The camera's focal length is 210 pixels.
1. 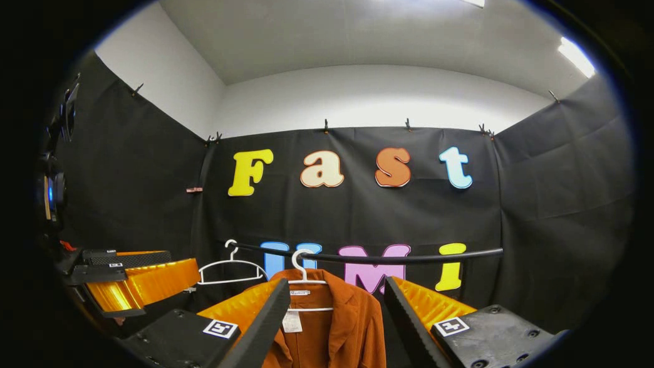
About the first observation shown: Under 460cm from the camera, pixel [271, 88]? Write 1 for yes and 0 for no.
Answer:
1
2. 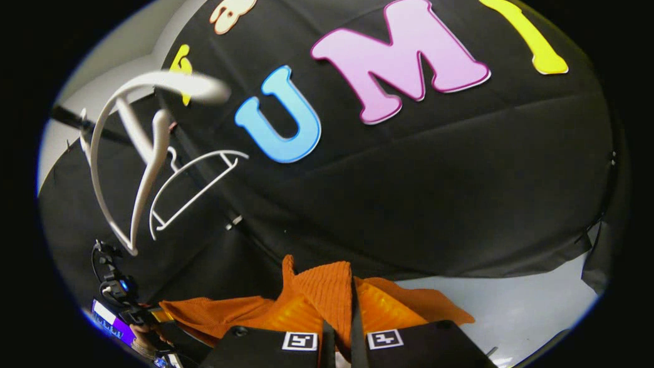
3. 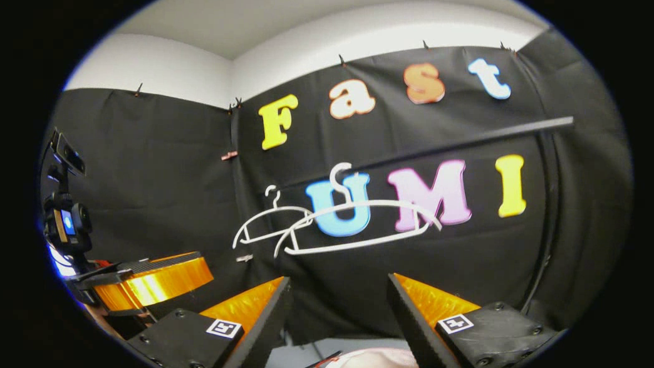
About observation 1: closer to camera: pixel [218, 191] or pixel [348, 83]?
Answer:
pixel [218, 191]
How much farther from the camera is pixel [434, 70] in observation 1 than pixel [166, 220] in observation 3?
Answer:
101.7cm
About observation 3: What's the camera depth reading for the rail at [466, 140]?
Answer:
69.4cm
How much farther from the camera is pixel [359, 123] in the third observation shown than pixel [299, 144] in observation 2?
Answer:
29.5cm
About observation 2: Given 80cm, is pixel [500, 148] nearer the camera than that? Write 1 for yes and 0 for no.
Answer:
1
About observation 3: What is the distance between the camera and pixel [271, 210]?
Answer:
106.7cm
